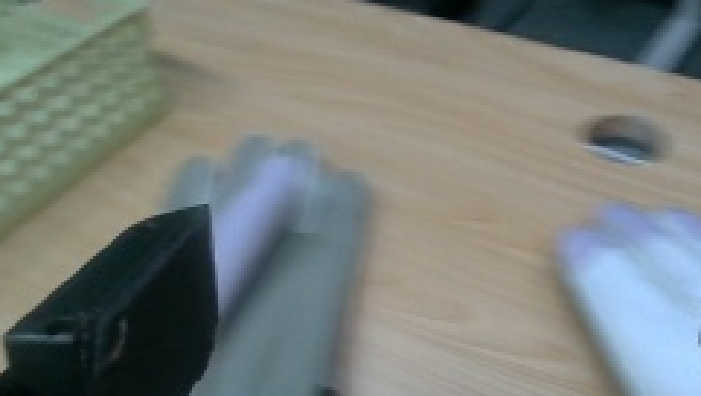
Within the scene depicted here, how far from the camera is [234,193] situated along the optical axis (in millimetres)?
339

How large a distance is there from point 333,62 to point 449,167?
6.00 inches

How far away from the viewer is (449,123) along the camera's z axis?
41.7 cm

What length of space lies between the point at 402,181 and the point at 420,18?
203 mm

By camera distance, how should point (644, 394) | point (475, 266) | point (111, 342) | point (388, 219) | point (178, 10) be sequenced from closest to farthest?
point (111, 342)
point (644, 394)
point (475, 266)
point (388, 219)
point (178, 10)

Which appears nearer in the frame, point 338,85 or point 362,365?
point 362,365

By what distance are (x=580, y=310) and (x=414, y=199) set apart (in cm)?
11.5

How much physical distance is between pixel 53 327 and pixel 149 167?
37.0 cm

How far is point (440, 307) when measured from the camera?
0.310 m

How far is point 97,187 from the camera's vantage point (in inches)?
16.13

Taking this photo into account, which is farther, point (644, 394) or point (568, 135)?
point (568, 135)

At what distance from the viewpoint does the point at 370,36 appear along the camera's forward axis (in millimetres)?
512

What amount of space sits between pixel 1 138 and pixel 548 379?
314 mm

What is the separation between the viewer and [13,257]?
372 millimetres

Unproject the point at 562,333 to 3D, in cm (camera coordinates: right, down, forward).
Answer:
(10.0, 6.4, 29.0)

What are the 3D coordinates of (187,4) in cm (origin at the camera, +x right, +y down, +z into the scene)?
(-14.5, -17.4, 58.5)

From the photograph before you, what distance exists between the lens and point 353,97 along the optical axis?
0.451m

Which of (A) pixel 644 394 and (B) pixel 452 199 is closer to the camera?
(A) pixel 644 394

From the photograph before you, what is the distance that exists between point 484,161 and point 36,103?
262mm

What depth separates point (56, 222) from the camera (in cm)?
39.0

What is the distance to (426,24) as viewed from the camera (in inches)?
20.34

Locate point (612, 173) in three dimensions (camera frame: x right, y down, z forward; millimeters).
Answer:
(155, -15, 364)

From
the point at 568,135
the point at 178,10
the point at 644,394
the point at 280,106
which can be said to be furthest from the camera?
the point at 178,10
